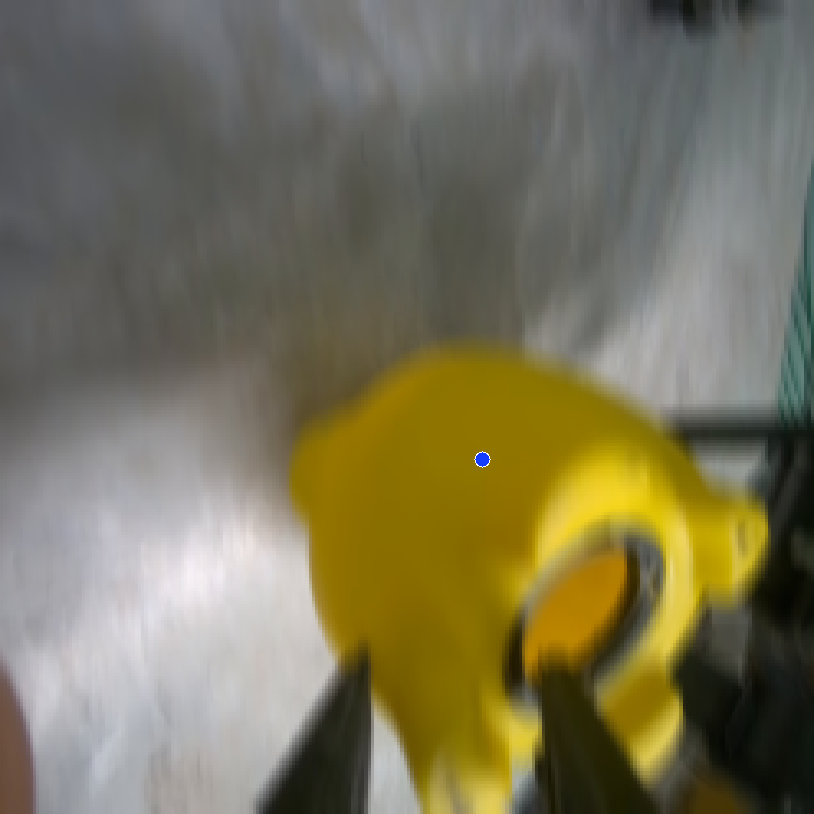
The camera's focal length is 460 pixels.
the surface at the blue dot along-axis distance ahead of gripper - 2cm.
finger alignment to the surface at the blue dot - Right 1cm, up 4cm.
